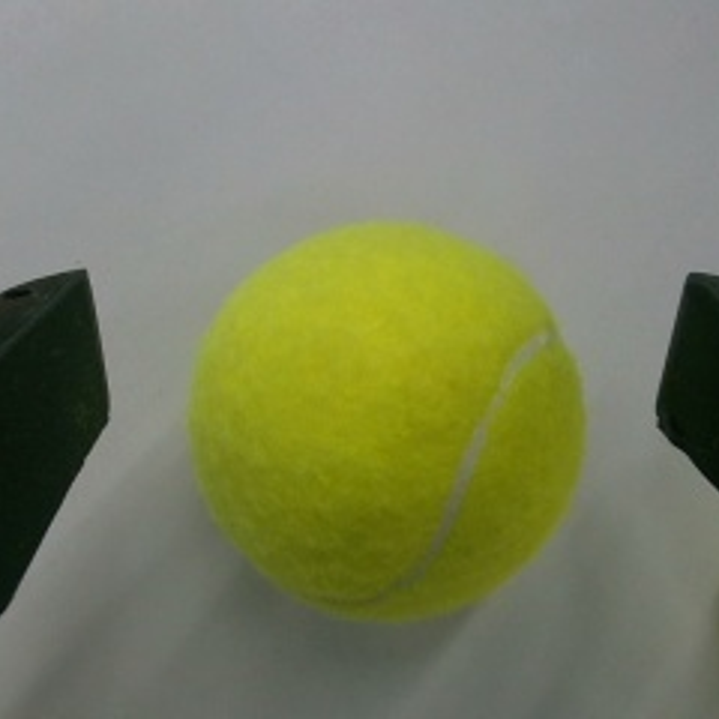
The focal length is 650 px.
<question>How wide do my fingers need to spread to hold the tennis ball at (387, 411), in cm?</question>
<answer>About 5.8 cm</answer>
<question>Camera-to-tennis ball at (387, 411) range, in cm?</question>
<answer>About 8.2 cm</answer>
